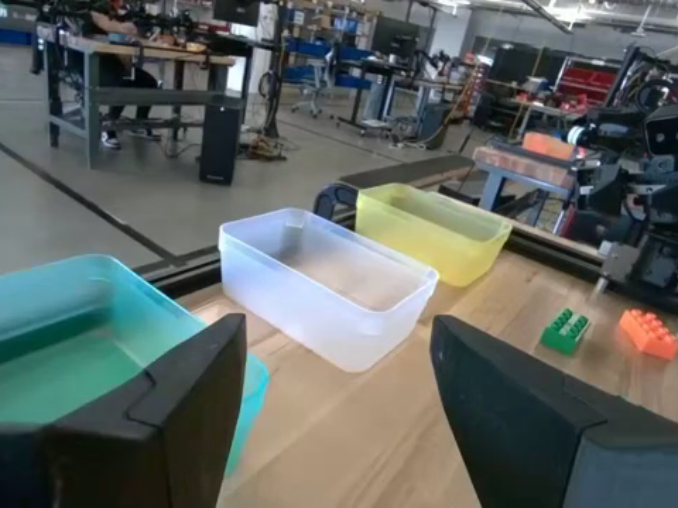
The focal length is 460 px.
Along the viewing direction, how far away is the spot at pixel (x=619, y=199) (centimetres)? It's roughly 54.0 centimetres from the lens.
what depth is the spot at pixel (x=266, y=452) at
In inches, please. The depth is 11.3 inches.
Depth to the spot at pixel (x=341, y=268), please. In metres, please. Somewhere near 0.496 metres.
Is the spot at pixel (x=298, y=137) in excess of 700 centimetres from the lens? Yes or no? No
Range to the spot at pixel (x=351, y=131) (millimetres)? Approximately 5676 millimetres.
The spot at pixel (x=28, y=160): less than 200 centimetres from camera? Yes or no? No
